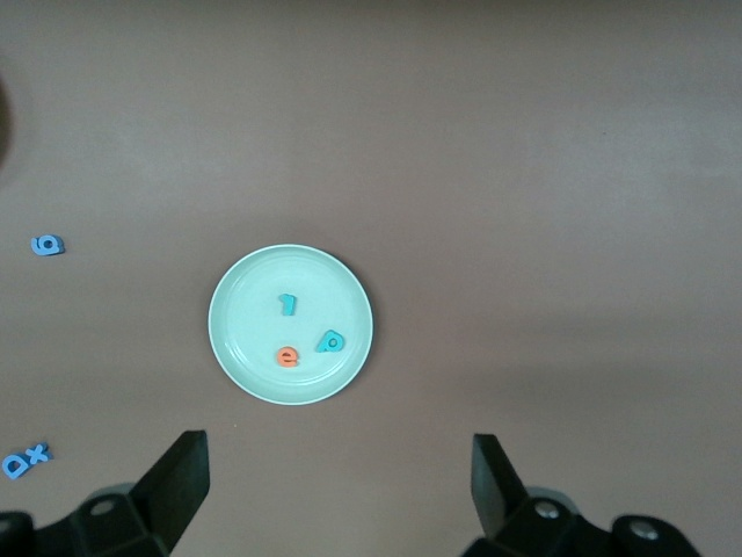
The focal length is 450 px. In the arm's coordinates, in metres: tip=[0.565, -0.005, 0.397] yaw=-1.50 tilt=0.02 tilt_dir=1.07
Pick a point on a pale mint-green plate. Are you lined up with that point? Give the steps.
Pale mint-green plate: pixel (286, 295)
Spot straight below the gripper: (369, 295)
Gap right in the image ≈ -0.101 m
Gap up in the image ≈ 0.003 m
Image right, in the arm's axes = (cos(yaw), sin(yaw)) = (cos(-1.50), sin(-1.50)) = (0.071, -0.997)
Image up, in the arm's axes = (-sin(yaw), cos(yaw)) = (0.997, 0.071)
Move = gap right × image right + gap up × image up = -0.101 × (0.071, -0.997) + 0.003 × (0.997, 0.071) = (-0.004, 0.101) m
New position = tip + move = (0.565, -0.005) + (-0.004, 0.101) = (0.561, 0.096) m
Distance to move = √((-0.004)² + 0.101²) = 0.101 m
Lined up (within 0.02 m)? 0.101 ≥ 0.02, so no
